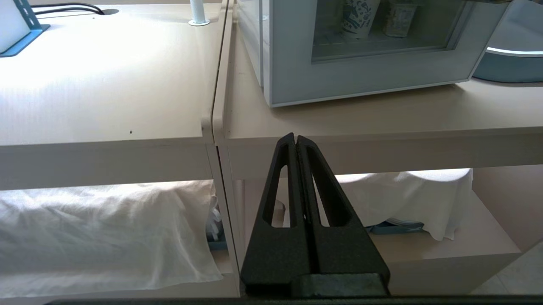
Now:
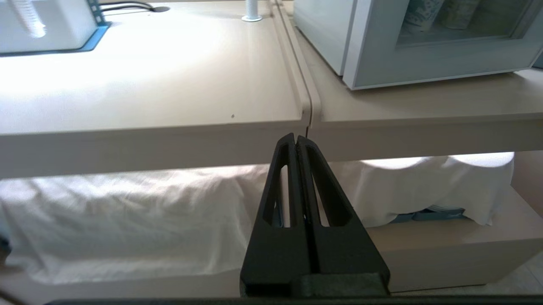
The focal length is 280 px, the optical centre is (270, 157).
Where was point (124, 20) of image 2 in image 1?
[65, 23]
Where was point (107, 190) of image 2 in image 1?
[43, 201]
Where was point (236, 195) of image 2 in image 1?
[176, 208]
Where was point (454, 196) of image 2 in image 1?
[410, 210]
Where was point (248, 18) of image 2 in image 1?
[195, 22]
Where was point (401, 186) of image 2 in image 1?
[352, 199]
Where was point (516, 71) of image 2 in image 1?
[457, 83]
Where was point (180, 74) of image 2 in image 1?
[96, 84]
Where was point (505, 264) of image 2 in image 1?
[471, 279]
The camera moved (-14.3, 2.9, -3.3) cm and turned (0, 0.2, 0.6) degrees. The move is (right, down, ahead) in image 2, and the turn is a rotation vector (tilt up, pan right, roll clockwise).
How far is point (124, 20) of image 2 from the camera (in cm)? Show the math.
Same point in image 1: (65, 23)
Lens distortion: small
With the camera's turn undone = (65, 23) rotated by (0, -0.2, -0.6) degrees = (62, 25)
Disparity in x = 62 - 124 = -62 px
Pixels from centre = 62 - 270 = -208 px
Depth = (focal length * move right - pixels from centre * move ahead) / disparity = (280 * (-14.3) - (-208) * (-3.3)) / (-62) = (-4004 - 686.4) / (-62) = -4690.4 / (-62) = 75.7 cm
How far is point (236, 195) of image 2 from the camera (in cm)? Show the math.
Same point in image 1: (176, 208)
Lens distortion: small
With the camera's turn undone = (176, 208) rotated by (0, -0.2, -0.6) degrees = (175, 209)
Disparity in x = 175 - 236 = -61 px
Pixels from centre = 175 - 270 = -95 px
Depth = (focal length * move right - pixels from centre * move ahead) / disparity = (280 * (-14.3) - (-95) * (-3.3)) / (-61) = (-4004 - 313.5) / (-61) = -4317.5 / (-61) = 70.8 cm
